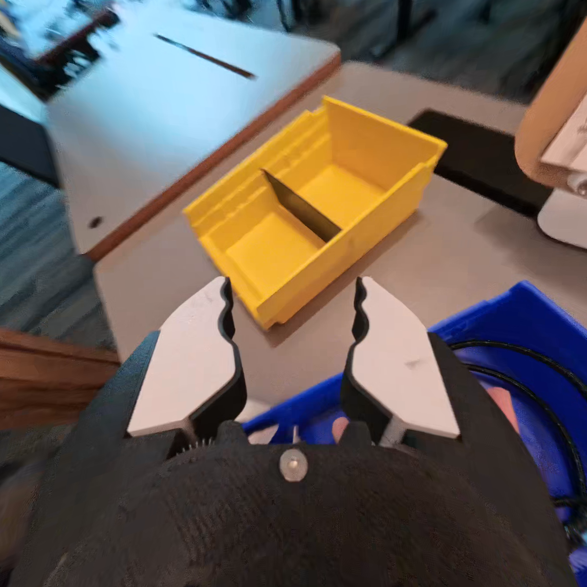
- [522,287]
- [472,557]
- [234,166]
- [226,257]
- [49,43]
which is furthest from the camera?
[49,43]

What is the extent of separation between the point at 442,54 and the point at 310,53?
66.38 inches

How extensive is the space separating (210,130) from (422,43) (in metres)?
2.082

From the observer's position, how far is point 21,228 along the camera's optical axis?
2374 millimetres

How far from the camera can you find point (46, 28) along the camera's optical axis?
1.949 m

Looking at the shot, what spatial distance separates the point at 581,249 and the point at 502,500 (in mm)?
388

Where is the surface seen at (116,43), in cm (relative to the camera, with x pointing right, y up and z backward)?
(-141.9, 200.8, -197.9)

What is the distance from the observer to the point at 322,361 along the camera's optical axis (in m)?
0.320

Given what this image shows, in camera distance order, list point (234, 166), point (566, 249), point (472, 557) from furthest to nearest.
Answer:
point (234, 166) → point (566, 249) → point (472, 557)

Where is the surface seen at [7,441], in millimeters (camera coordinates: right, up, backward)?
(-1612, -831, -1388)

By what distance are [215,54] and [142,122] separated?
1.056 ft

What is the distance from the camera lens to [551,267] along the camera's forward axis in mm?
287

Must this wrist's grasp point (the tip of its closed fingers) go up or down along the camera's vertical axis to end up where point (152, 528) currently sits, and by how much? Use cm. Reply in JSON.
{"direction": "down", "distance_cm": 4.8}

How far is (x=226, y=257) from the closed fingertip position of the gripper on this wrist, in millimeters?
317

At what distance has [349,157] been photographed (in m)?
0.418

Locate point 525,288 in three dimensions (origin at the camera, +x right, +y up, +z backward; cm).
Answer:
(18.3, 0.4, -19.4)

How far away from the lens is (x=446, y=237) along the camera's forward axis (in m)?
0.339

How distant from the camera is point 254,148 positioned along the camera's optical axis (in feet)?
1.815

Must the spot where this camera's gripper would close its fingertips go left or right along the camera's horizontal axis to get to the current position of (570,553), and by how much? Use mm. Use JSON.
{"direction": "right", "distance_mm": 220}

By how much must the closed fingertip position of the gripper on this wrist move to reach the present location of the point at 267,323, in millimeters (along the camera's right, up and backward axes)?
(-33, -47, -170)

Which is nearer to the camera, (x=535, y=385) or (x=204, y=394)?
(x=204, y=394)

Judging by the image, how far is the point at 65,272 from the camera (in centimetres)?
186.0

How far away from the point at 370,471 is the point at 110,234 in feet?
2.183

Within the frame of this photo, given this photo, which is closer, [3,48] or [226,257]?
[226,257]

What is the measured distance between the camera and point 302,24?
2.391 m

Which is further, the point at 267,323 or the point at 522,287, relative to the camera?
the point at 267,323

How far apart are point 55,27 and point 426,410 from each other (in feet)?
10.988
